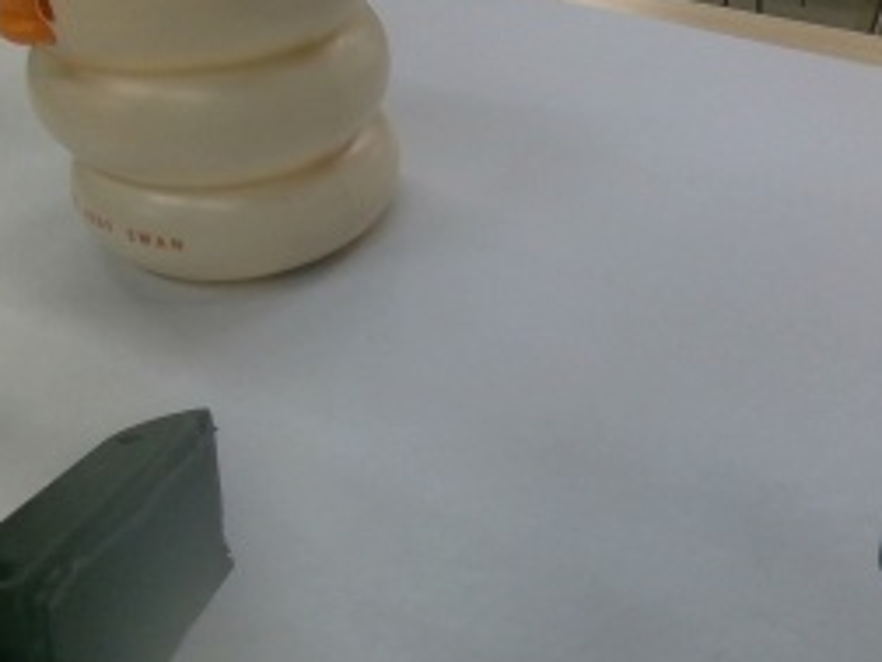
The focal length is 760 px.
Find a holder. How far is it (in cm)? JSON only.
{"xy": [215, 131], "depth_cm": 19.3}
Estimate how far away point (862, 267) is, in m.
0.236
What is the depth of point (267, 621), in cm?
15.3
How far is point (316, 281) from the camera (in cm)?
23.2
